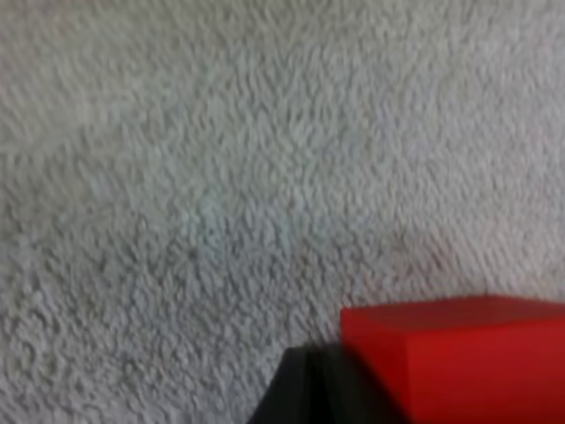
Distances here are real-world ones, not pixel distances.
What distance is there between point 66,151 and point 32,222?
0.017m

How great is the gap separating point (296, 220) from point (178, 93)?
4.0 centimetres

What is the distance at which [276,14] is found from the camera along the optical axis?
128mm

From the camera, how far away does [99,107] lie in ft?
0.392

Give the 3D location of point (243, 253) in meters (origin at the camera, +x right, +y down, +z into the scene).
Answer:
(-0.012, 0.008, 0.126)

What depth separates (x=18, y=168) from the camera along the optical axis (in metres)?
0.116

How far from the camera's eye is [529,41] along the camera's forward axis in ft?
0.463

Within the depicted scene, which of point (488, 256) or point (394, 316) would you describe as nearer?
point (394, 316)

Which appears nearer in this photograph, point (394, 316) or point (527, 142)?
point (394, 316)

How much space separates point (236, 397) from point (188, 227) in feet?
0.133

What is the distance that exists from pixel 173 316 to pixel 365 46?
7.9cm

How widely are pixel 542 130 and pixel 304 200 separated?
67mm

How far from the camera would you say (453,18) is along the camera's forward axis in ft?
0.450

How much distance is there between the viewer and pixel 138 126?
121mm

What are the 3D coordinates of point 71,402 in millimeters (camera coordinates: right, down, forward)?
(-48, 39, 118)

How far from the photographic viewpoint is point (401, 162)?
134mm

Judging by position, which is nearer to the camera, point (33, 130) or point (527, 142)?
point (33, 130)

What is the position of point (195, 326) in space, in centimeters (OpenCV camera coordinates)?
(-2.2, 2.4, 12.3)

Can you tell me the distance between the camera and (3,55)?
11.6 cm

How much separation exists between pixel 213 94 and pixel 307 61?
0.024 meters

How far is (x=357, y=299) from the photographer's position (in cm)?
13.1
